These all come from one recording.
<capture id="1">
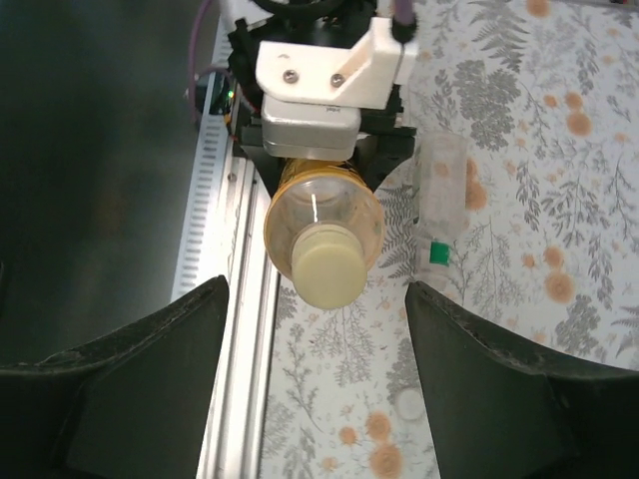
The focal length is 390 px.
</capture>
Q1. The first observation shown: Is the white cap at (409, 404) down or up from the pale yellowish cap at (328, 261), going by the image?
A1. down

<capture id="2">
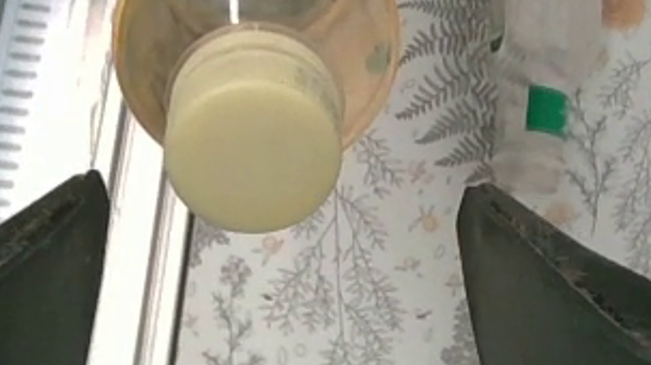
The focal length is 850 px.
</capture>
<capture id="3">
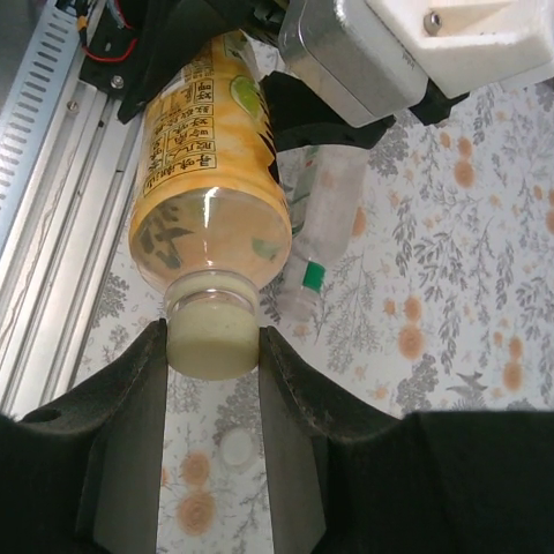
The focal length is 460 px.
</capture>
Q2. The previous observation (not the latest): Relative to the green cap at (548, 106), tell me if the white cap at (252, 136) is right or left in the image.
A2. left

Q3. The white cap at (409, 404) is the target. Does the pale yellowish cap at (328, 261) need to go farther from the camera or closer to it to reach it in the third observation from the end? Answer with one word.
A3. farther

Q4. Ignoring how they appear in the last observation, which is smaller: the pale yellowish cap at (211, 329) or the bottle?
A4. pale yellowish cap

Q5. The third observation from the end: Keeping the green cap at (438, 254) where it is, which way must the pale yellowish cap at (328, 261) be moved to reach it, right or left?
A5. right

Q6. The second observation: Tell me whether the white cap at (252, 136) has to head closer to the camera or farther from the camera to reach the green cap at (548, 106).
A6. farther

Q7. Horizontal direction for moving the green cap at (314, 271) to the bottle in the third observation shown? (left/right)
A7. left

